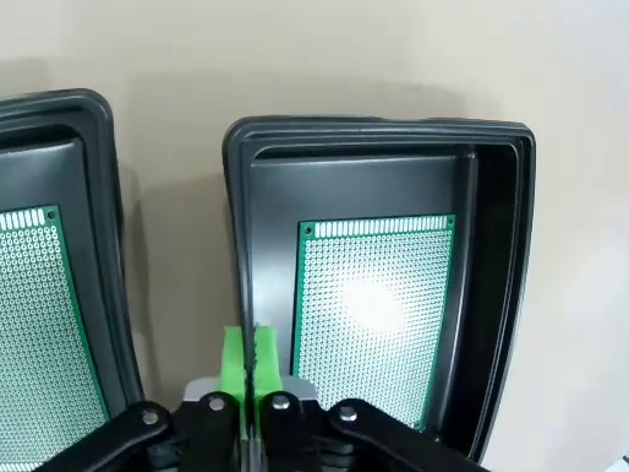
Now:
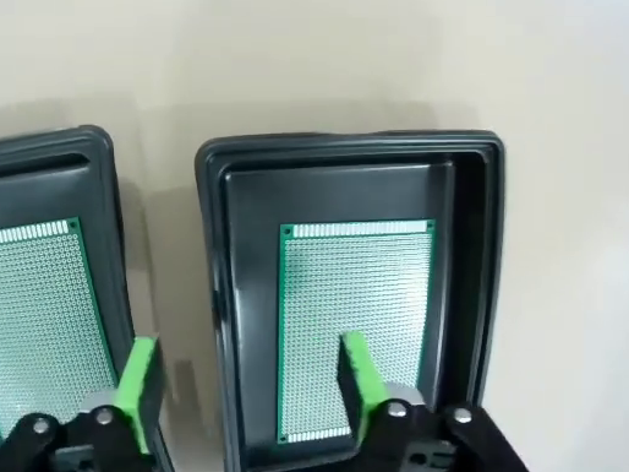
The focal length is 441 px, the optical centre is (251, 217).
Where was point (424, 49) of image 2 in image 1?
[454, 32]
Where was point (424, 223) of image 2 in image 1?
[444, 220]
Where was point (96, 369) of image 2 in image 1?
[78, 386]
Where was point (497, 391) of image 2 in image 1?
hidden
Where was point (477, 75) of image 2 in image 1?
[503, 64]
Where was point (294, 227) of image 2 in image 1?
[315, 225]
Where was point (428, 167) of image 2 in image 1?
[454, 159]
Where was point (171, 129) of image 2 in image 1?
[177, 101]
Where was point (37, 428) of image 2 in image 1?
on the gripper
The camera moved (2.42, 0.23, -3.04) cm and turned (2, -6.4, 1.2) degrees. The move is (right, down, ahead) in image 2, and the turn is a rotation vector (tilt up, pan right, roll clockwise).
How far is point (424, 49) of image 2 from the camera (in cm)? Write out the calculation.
In image 1: (454, 32)
Lens distortion: too large to triangulate
Depth ≈ 19.6 cm
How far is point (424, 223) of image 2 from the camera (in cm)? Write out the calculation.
In image 1: (444, 220)
Lens distortion: too large to triangulate
Depth ≈ 20.2 cm
